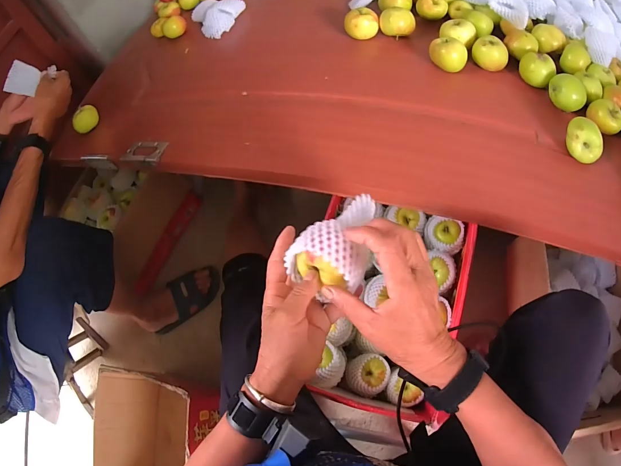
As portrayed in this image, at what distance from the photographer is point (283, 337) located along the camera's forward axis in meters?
0.289

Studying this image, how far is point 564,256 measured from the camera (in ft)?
2.094

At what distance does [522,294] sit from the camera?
1.844 feet

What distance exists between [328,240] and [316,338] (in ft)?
0.311

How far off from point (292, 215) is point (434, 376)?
0.712 meters

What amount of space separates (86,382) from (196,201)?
67.4cm

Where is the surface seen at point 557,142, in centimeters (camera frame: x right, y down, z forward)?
(36.7, -15.2, 42.3)

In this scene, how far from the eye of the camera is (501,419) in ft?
0.762

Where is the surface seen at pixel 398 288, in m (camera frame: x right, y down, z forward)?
(0.065, 0.040, 0.250)

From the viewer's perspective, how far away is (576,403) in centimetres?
24.3

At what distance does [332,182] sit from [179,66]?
0.489 m

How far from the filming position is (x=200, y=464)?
0.277 meters

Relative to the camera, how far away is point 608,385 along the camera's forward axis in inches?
19.37

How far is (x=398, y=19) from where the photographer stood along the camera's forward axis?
52.5 cm

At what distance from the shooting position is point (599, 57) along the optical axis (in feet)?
1.317

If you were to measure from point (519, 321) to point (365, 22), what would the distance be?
1.780 feet

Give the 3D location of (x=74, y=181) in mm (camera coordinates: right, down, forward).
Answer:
(-661, -166, 812)
